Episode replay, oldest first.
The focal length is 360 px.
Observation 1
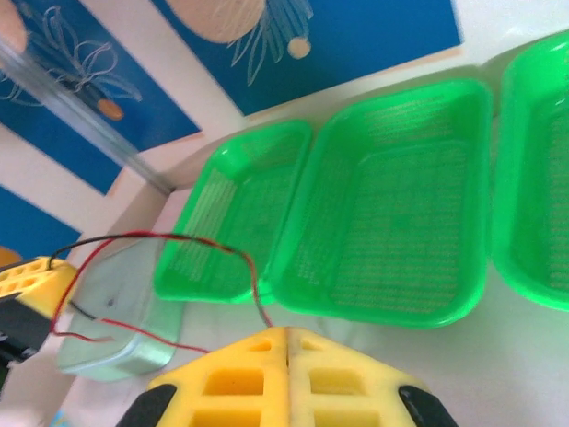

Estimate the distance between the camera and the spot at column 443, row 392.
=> 39.2 centimeters
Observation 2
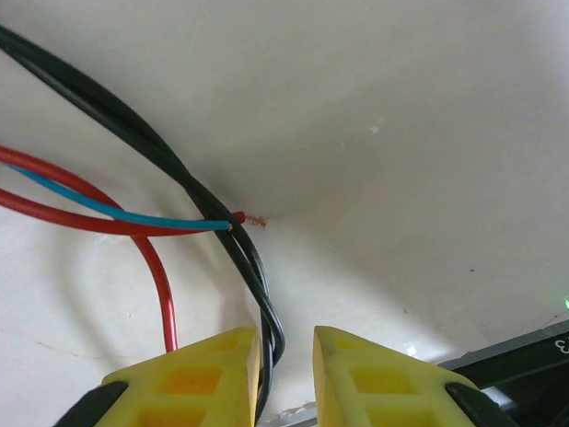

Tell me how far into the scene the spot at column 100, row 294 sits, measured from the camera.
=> 10.5 centimeters
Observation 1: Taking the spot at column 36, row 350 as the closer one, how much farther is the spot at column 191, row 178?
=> 72.8 centimeters
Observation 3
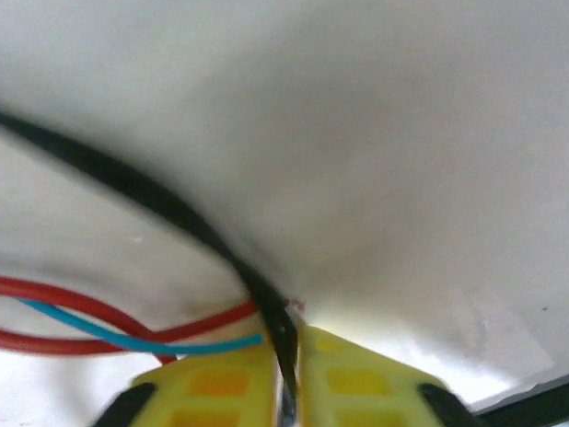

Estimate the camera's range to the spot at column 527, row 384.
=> 11.9 centimeters
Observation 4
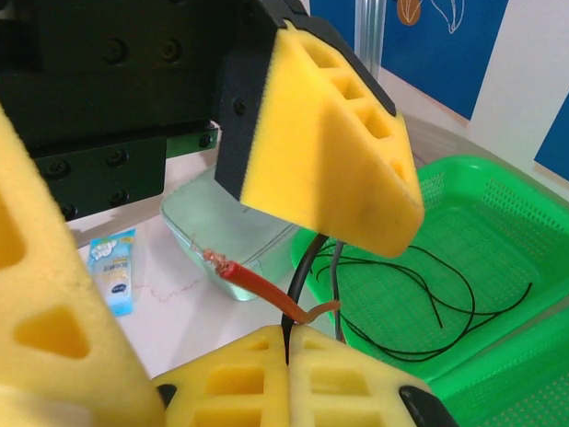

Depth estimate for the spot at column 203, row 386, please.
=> 6.4 centimeters
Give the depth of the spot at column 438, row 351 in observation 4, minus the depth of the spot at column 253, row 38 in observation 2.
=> 41.4 centimeters
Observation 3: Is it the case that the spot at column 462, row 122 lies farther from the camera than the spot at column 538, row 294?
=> no
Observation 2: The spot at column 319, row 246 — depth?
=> 10.3 centimeters
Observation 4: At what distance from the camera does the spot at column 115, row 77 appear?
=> 9.3 centimeters
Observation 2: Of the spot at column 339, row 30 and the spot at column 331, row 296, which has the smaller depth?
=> the spot at column 339, row 30
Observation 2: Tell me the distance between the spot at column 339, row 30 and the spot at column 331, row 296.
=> 7.5 centimeters
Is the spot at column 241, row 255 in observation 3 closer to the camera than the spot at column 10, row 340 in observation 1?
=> yes
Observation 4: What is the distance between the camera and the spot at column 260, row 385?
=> 7.1 centimeters
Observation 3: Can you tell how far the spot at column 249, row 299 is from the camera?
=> 8.2 centimeters
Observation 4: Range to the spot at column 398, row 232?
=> 8.8 centimeters
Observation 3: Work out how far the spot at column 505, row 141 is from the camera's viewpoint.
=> 6.6 centimeters
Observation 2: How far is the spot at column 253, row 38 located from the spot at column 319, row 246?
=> 5.6 centimeters
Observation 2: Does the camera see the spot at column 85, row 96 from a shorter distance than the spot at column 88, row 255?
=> yes
